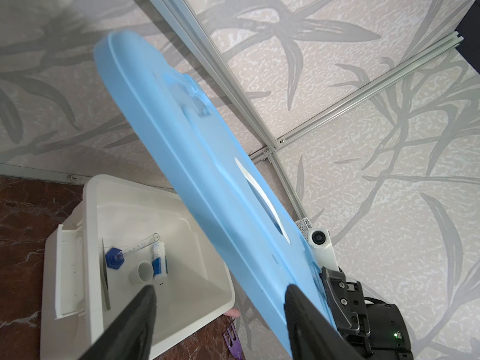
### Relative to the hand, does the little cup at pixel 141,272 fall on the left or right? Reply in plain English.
Hmm, left.

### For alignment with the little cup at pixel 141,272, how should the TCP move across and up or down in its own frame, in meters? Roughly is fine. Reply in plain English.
Shift 0.18 m to the left and 0.30 m down.

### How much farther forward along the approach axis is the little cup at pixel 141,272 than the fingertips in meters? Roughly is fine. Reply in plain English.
Roughly 0.27 m.

